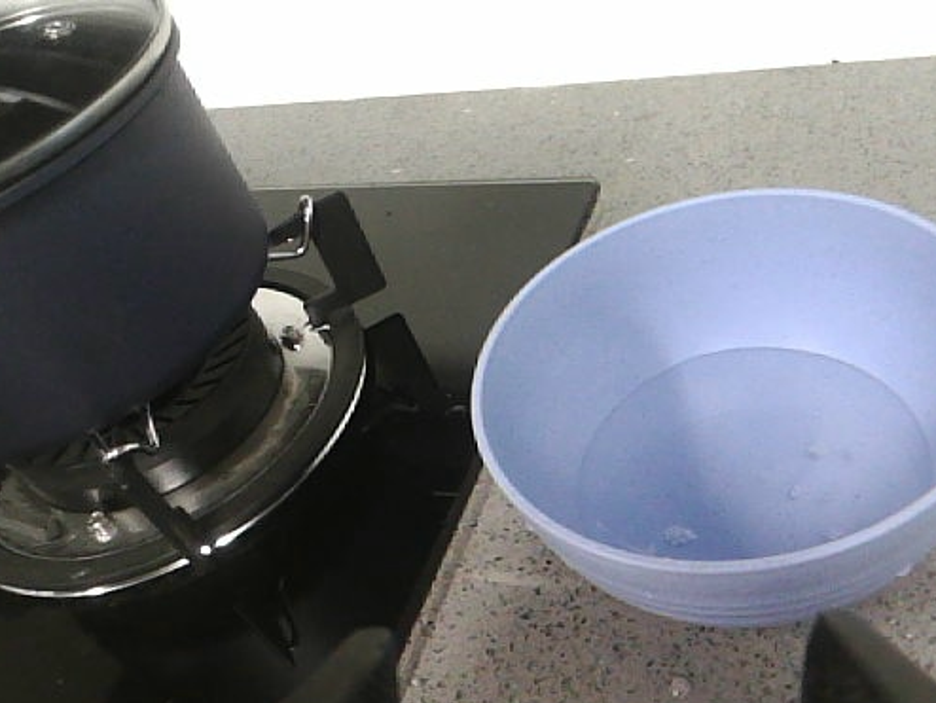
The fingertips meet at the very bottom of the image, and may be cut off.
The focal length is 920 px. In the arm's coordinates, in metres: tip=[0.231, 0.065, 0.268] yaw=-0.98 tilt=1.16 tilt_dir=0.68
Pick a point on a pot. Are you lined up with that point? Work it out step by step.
Pot: at (127, 222)
Going straight down, the gripper lands: below the picture
Offset right in the picture ≈ -0.143 m
Offset up in the picture ≈ 0.184 m
Picture right, in the arm's axes = (cos(yaw), sin(yaw)) = (cos(-0.98), sin(-0.98)) = (0.557, -0.830)
Picture up, in the arm's axes = (-sin(yaw), cos(yaw)) = (0.830, 0.557)
Move = offset right · picture right + offset up · picture up = -0.143 · (0.557, -0.830) + 0.184 · (0.830, 0.557) = (0.073, 0.221) m
Goal = tip + move = (0.231, 0.065) + (0.073, 0.221) = (0.304, 0.286) m
Distance to move = √(0.073² + 0.221²) = 0.233 m
Lined up (within 0.02 m)? 0.233 ≥ 0.02, so no
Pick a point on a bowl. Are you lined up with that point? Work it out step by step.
Bowl: at (741, 406)
Going straight down, the gripper lands: below the picture
Offset right in the picture ≈ 0.025 m
Offset up in the picture ≈ 0.175 m
Picture right, in the arm's axes = (cos(yaw), sin(yaw)) = (cos(-0.98), sin(-0.98)) = (0.557, -0.830)
Picture up, in the arm's axes = (-sin(yaw), cos(yaw)) = (0.830, 0.557)
Move = offset right · picture right + offset up · picture up = 0.025 · (0.557, -0.830) + 0.175 · (0.830, 0.557) = (0.159, 0.077) m
Goal = tip + move = (0.231, 0.065) + (0.159, 0.077) = (0.390, 0.142) m
Distance to move = √(0.159² + 0.077²) = 0.177 m
Lined up (within 0.02 m)? 0.177 ≥ 0.02, so no
